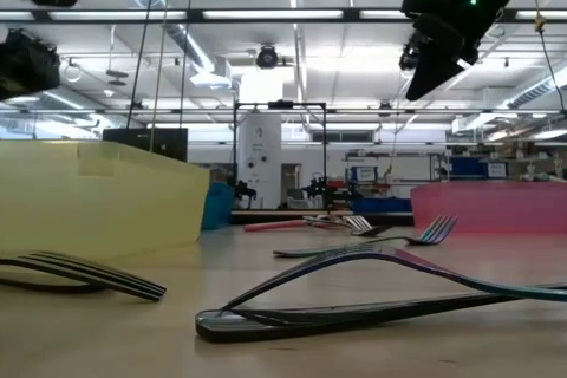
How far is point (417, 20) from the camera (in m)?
0.419
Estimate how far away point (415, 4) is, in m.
0.470
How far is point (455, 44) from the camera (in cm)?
40.4
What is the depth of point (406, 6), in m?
0.487
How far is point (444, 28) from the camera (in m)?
0.407
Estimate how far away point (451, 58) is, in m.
0.454
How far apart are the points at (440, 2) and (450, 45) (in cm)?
9.3
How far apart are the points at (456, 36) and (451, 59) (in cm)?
5.3
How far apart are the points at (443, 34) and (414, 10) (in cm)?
9.5
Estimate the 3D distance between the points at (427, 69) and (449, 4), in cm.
7.8
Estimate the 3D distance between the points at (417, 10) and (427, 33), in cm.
8.4
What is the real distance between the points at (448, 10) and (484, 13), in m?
0.041
